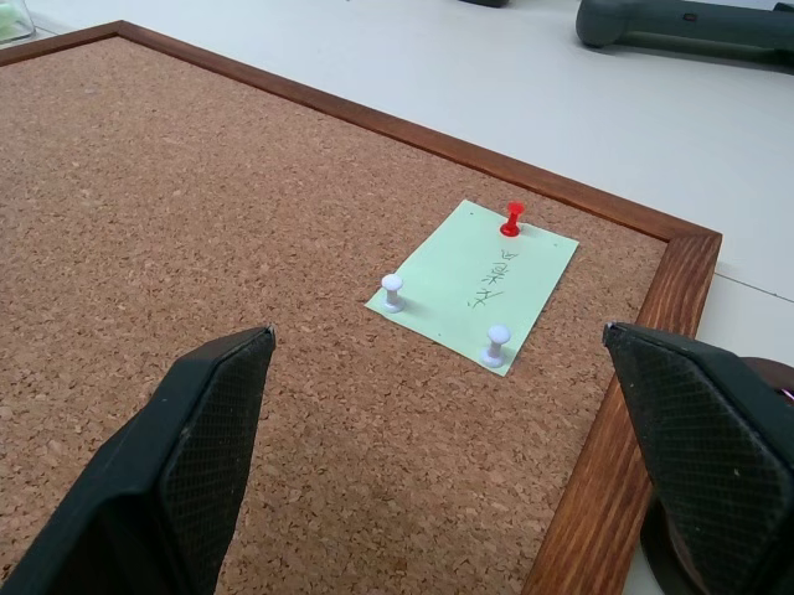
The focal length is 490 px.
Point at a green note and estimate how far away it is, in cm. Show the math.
Position in the image: (473, 279)
Endpoints: (418, 248), (541, 309)
Size in pixels = √((541 − 418)² + (309 − 248)²) = 137 px
Real size ≈ 5.0 cm
Depth = focal length × real size / size in pixels = 490 × 5.0 / 137 = 17.9 cm
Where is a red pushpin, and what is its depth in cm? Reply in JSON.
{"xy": [509, 229], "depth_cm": 19.5}
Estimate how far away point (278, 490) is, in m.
0.116
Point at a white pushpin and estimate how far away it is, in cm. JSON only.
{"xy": [491, 356], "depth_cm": 14.9}
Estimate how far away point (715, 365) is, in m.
0.073
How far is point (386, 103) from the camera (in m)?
0.297
